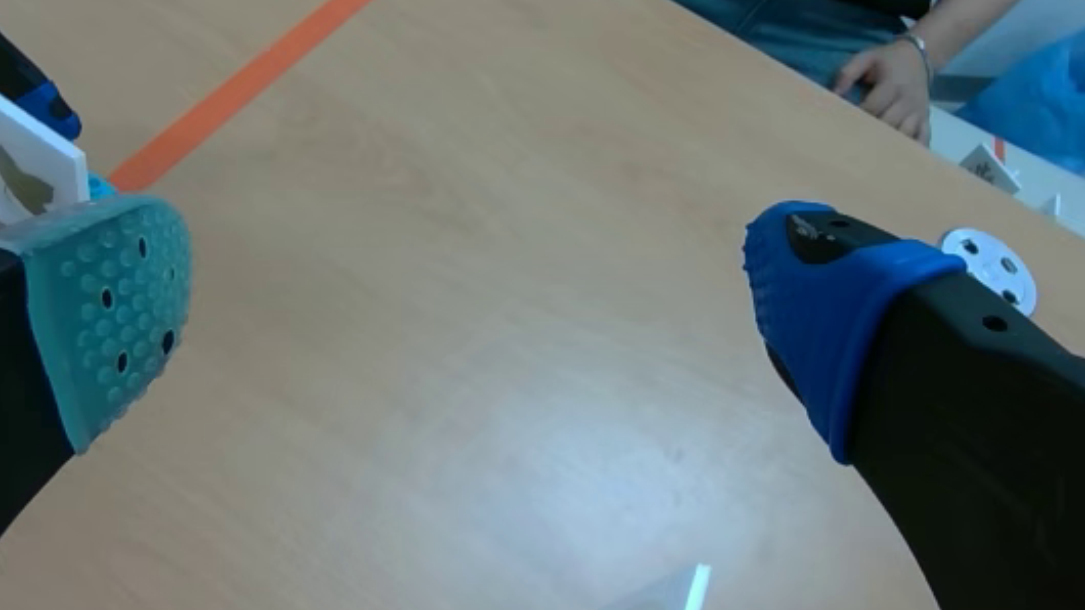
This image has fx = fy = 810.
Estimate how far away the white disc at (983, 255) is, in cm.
58.1
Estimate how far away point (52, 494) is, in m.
0.322
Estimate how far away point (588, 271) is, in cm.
47.1
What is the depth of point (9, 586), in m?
0.301
